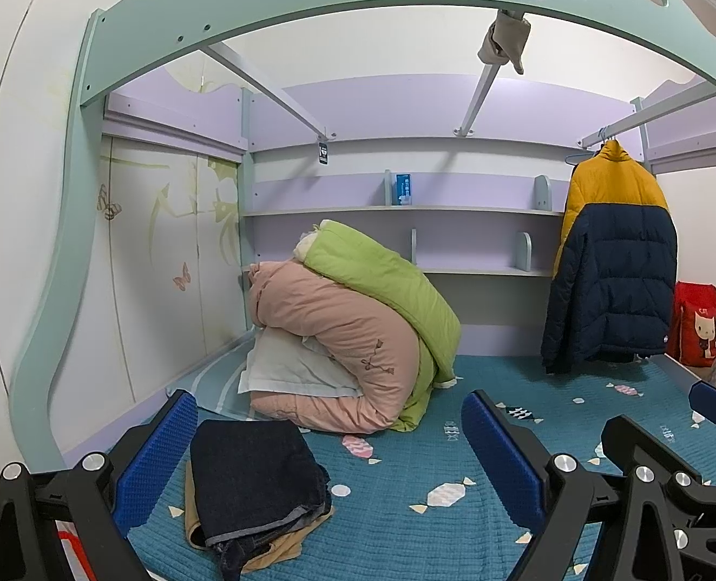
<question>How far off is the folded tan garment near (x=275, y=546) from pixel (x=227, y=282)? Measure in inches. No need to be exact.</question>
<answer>40 in</answer>
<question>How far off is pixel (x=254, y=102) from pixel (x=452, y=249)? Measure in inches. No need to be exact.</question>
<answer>41 in</answer>
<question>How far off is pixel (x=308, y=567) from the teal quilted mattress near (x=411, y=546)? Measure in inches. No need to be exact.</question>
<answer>7 in</answer>
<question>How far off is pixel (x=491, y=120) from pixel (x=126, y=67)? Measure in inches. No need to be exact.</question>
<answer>47 in</answer>
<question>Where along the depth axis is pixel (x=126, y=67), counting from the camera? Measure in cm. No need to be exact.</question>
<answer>42 cm</answer>
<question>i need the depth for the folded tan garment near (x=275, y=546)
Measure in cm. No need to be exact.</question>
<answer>41 cm</answer>
